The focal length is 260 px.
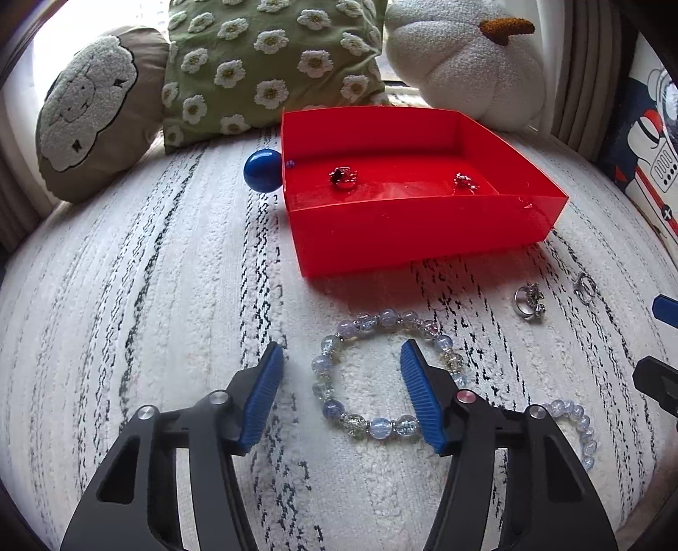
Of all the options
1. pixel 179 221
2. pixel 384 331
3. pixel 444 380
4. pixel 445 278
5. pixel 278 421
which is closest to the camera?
pixel 444 380

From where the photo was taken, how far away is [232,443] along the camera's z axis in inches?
2.41

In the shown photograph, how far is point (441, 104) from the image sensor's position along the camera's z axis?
35.0 centimetres

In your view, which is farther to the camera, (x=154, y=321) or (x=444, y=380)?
(x=154, y=321)

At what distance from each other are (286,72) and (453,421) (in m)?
0.394

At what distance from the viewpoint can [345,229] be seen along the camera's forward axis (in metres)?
0.127

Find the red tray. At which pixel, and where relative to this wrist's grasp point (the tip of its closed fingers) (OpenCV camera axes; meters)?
(424, 237), offset (0.049, -0.059, 0.011)

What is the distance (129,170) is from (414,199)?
47.6cm

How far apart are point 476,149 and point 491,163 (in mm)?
28

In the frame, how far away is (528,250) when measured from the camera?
0.171 m

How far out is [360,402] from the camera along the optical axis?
114 mm

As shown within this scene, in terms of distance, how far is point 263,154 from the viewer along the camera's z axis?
16.9 centimetres

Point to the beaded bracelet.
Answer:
(388,375)

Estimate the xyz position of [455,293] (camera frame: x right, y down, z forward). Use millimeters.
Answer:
(72, 7, 149)

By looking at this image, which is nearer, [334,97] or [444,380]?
[444,380]

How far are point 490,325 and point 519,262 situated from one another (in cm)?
6.8

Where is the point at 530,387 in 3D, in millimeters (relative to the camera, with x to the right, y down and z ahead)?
(108, 59, 108)

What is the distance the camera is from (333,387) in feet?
0.384

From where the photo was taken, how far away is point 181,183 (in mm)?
251
